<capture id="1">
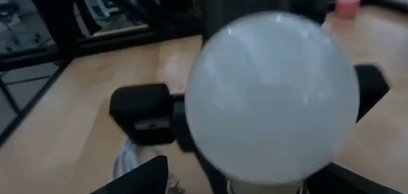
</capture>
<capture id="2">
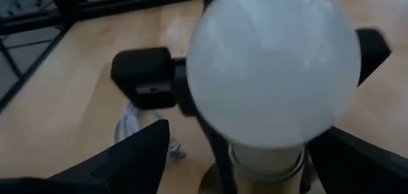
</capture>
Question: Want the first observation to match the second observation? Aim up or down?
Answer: Down

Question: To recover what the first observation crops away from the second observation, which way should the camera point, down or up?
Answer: Down

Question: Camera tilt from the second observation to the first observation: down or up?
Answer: Up

